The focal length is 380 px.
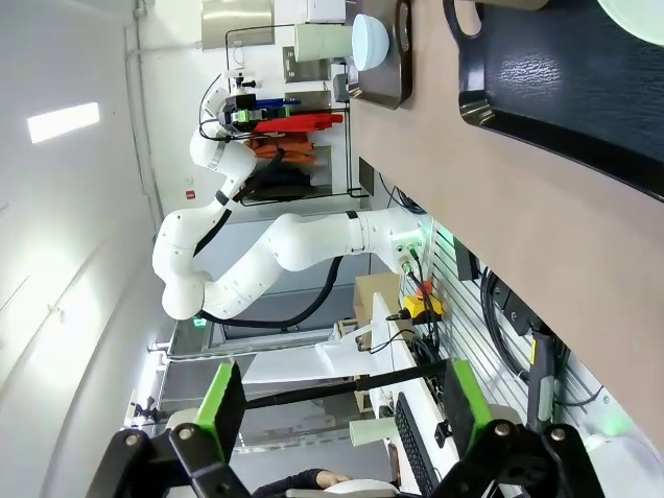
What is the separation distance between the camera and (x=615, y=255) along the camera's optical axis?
0.748 ft

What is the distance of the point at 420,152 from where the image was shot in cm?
59.3

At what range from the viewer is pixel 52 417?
166.9 centimetres

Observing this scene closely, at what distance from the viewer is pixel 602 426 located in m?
0.367

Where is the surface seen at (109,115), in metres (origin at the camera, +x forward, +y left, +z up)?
(3.249, 2.278, 1.376)

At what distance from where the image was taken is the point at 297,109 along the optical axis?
4374mm

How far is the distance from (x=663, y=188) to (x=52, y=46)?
3.439 metres

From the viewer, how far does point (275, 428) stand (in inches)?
124.21

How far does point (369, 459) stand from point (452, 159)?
3.022 metres

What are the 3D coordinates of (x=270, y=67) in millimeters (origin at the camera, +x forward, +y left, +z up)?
(4196, 743, 2199)

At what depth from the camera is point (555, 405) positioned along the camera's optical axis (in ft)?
1.563

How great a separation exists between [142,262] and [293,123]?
2355mm

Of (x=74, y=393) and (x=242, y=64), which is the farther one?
(x=242, y=64)

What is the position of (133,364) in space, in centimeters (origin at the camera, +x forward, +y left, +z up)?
(310.2, 186.8, -107.3)

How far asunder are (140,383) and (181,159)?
278.8 centimetres

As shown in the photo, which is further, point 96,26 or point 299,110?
point 299,110

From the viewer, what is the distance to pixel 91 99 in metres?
2.845

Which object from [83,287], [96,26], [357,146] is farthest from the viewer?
[96,26]

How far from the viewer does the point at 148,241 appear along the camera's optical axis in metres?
4.153

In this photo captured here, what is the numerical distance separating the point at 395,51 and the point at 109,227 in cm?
333.1

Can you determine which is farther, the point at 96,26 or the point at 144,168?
the point at 144,168

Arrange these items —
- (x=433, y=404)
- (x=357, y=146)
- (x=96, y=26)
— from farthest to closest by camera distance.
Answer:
(x=96, y=26) > (x=357, y=146) > (x=433, y=404)

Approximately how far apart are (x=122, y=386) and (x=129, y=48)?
373.2 centimetres
